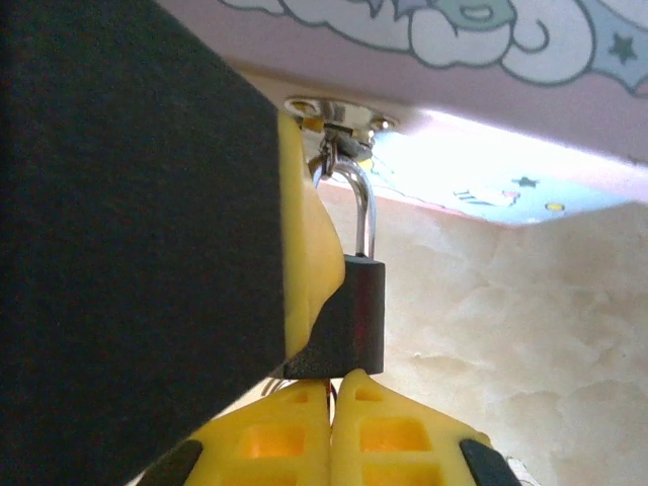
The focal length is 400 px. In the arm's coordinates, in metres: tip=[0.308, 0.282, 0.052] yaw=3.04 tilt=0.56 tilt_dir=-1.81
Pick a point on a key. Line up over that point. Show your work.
Key: pixel (329, 385)
Going straight down, the gripper lands at: (315, 363)
Error right in the image ≈ -0.001 m
Error up in the image ≈ 0.005 m, ignoring height (the point only appears below the landing spot because of the viewpoint)
Image right, in the arm's axes = (cos(yaw), sin(yaw)) = (cos(3.04), sin(3.04)) = (-0.995, 0.101)
Image up, in the arm's axes = (-sin(yaw), cos(yaw)) = (-0.101, -0.995)
Move = error right × image right + error up × image up = -0.001 × (-0.995, 0.101) + 0.005 × (-0.101, -0.995) = (0.000, -0.005) m
Target = tip + move = (0.308, 0.282) + (0.000, -0.005) = (0.308, 0.277) m
Distance to move = √(0.000² + (-0.005)²) = 0.005 m
Lined up before the move (within 0.02 m)? 0.005 < 0.02, so yes
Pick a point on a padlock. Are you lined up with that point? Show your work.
Padlock: pixel (356, 314)
Going straight down, the gripper lands at: (315, 363)
Error right in the image ≈ 0.006 m
Error up in the image ≈ 0.020 m
Image right, in the arm's axes = (cos(yaw), sin(yaw)) = (cos(3.04), sin(3.04)) = (-0.995, 0.101)
Image up, in the arm's axes = (-sin(yaw), cos(yaw)) = (-0.101, -0.995)
Move = error right × image right + error up × image up = 0.006 × (-0.995, 0.101) + 0.020 × (-0.101, -0.995) = (-0.008, -0.019) m
Target = tip + move = (0.308, 0.282) + (-0.008, -0.019) = (0.300, 0.263) m
Distance to move = √((-0.008)² + (-0.019)²) = 0.021 m
Lined up (within 0.02 m)? 0.021 ≥ 0.02, so no
